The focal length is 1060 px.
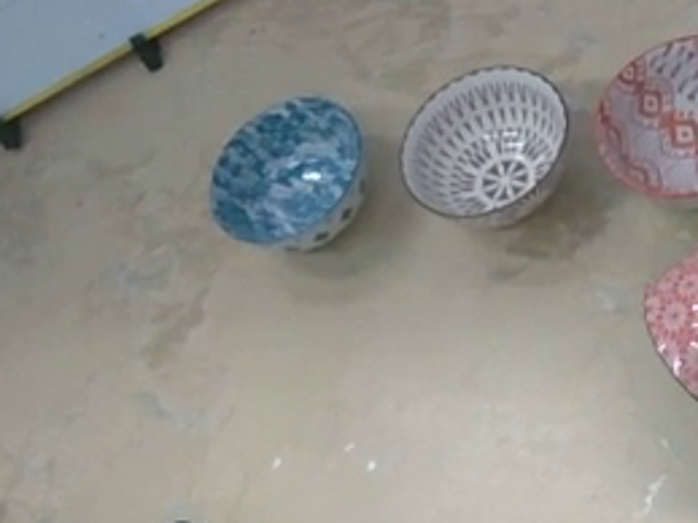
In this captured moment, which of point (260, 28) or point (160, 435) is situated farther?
point (260, 28)

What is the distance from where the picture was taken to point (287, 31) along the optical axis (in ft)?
3.026

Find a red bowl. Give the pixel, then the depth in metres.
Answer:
(693,117), 0.677 metres

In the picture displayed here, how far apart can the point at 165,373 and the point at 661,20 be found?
43.6 cm

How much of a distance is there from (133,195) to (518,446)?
419mm

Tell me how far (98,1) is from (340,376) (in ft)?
1.383

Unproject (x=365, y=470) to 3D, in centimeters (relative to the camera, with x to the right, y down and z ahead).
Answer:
(1.0, 13.5, 68.2)

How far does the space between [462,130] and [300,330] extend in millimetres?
178

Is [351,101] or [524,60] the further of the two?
[351,101]

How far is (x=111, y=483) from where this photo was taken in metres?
0.775

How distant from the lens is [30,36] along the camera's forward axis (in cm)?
97.5

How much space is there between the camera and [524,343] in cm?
67.3

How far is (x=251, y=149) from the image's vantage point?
0.806 metres

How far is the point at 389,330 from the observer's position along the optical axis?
0.728 metres

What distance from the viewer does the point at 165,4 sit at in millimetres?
963

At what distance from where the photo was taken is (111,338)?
0.843 metres

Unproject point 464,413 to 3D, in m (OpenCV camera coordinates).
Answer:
(0.074, 0.096, 0.668)

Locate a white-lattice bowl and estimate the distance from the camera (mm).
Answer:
(483, 144), 736 mm

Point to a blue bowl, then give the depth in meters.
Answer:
(289, 173), 0.812 meters
